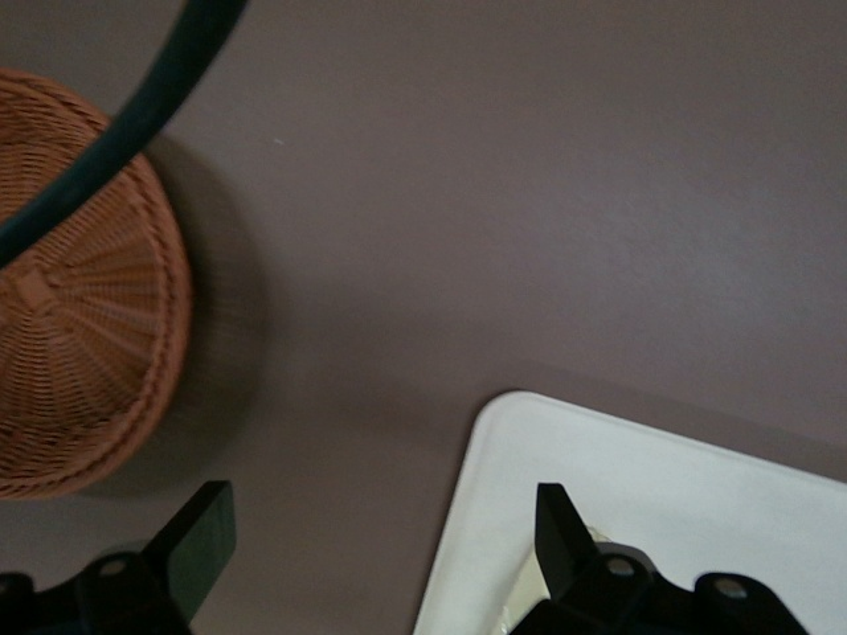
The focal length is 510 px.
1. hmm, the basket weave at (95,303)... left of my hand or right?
Left.
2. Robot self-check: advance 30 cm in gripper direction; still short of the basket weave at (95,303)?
No.
